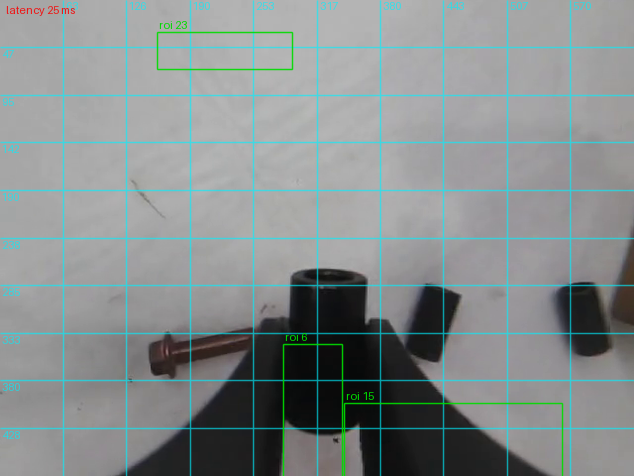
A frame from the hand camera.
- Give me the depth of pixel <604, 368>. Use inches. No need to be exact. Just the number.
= 11
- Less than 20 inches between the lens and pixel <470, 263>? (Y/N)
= Y
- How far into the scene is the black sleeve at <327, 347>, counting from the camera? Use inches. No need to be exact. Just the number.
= 4
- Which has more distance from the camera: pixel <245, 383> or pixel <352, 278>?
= pixel <352, 278>
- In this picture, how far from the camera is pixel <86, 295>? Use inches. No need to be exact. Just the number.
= 9
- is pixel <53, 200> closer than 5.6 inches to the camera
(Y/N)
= N
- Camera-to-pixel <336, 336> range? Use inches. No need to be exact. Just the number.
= 4
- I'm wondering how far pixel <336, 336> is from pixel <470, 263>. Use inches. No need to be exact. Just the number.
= 7
